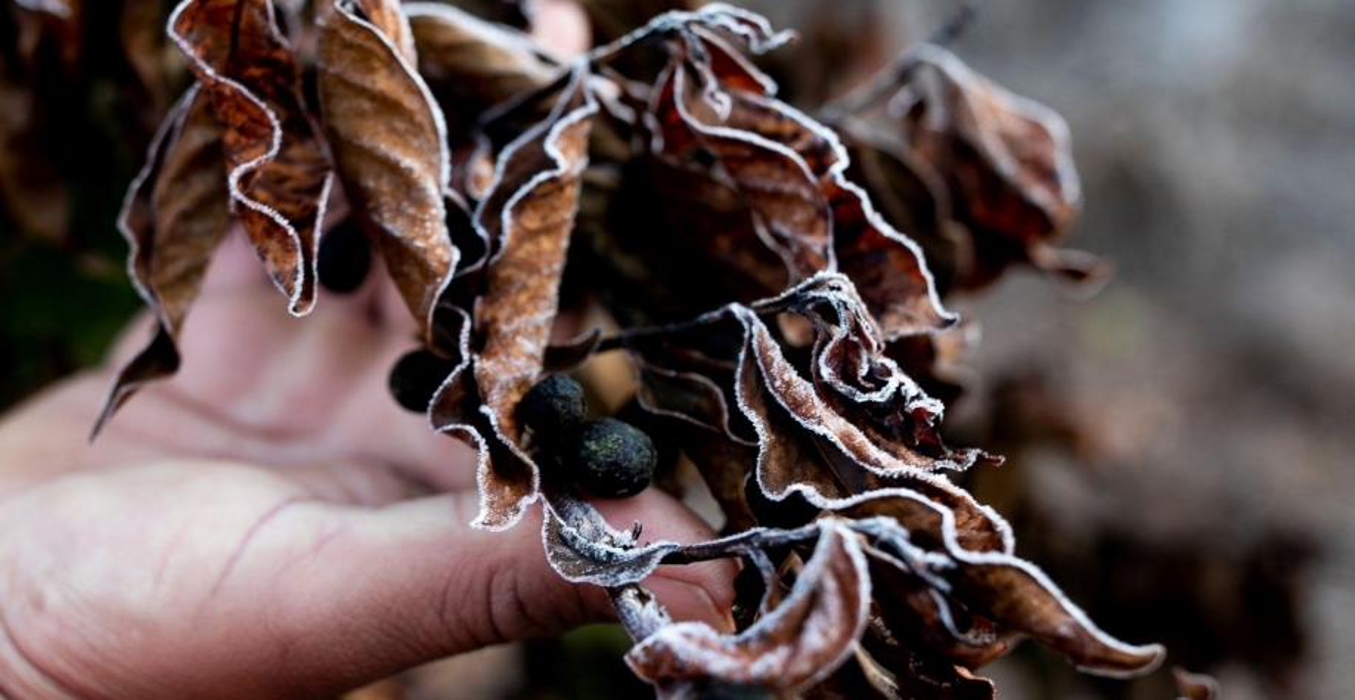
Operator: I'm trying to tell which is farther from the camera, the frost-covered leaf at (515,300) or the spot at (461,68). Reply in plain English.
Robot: The farther one is the spot at (461,68).
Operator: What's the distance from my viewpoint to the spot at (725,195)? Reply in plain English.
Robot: Depth: 0.285 m.
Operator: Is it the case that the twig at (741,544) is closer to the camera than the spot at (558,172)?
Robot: yes
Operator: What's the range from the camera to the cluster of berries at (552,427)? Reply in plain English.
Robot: About 0.245 m from the camera.
